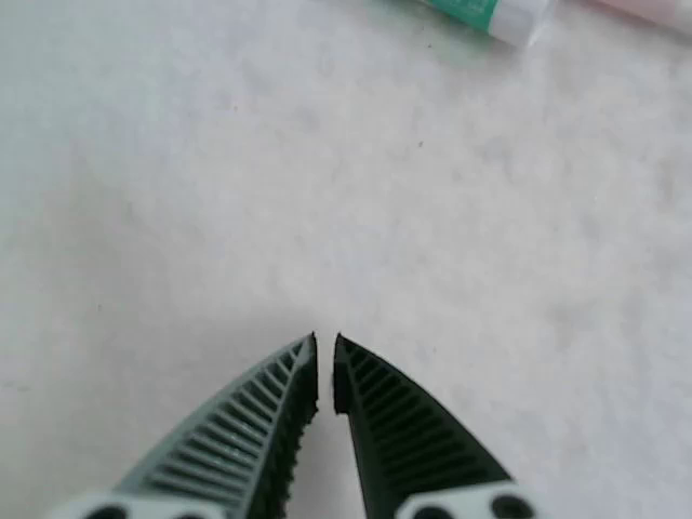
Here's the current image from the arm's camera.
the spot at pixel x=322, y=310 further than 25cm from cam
No
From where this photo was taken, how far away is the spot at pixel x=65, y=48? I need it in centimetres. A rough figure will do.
Around 21cm.
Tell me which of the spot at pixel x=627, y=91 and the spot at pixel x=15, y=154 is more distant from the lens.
That would be the spot at pixel x=15, y=154.
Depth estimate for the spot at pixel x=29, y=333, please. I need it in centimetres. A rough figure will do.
19cm, roughly.
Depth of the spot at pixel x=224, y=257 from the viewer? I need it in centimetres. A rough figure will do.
18cm from the camera.
